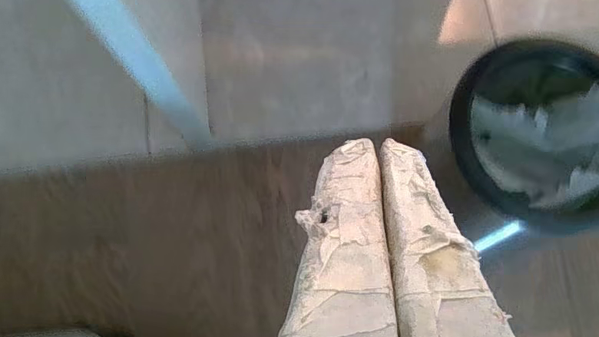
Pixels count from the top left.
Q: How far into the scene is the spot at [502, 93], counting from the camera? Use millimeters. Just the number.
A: 537
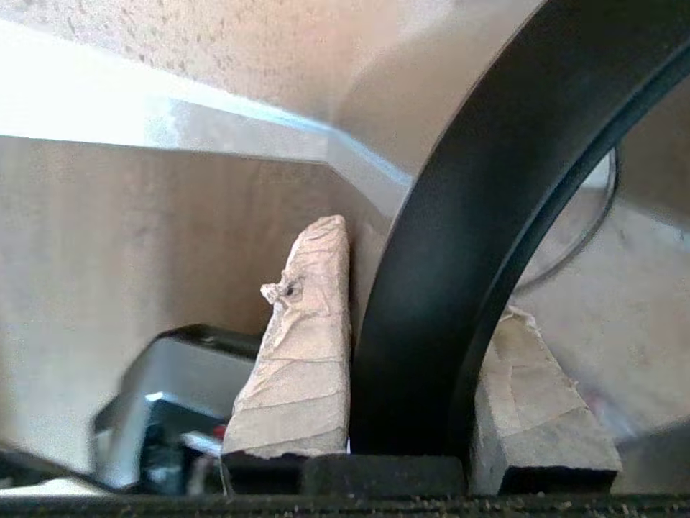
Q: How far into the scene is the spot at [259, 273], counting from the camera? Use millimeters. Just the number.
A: 884
